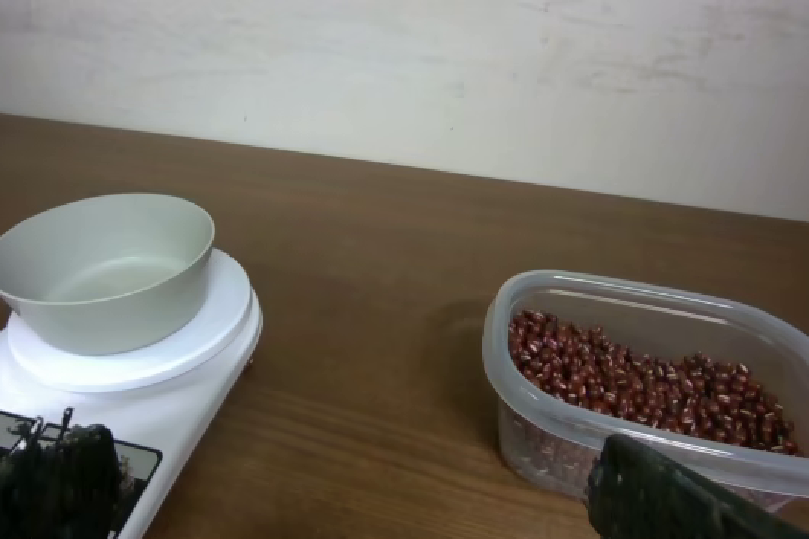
With respect to the gripper tips, the lateral displacement of the beans seen at (x=641, y=382) is 0.145 m to the right.
With respect to the gripper tips, the lateral displacement of the white bowl seen at (x=107, y=306) is 0.125 m to the left.
The along-axis distance from the fingertips to the white bowl seen at (x=107, y=306) works out to 0.140 m.
For the fingertips to be even with the beans seen at (x=641, y=382), the arm must advance 0.139 m.
